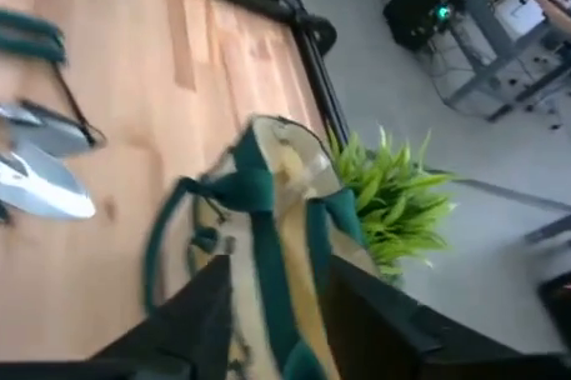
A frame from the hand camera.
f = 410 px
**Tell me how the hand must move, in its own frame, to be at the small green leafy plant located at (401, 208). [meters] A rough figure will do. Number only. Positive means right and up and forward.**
[0.10, -0.05, 0.17]

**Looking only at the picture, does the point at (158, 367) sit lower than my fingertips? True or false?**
true

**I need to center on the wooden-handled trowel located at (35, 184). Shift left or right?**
left

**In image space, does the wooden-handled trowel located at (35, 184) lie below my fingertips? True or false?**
false

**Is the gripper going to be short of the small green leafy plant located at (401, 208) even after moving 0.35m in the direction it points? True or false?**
false

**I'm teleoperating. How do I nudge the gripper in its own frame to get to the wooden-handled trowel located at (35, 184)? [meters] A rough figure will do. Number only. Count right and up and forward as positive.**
[-0.16, -0.03, 0.19]

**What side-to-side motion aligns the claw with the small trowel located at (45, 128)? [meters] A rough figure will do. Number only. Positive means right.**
-0.17

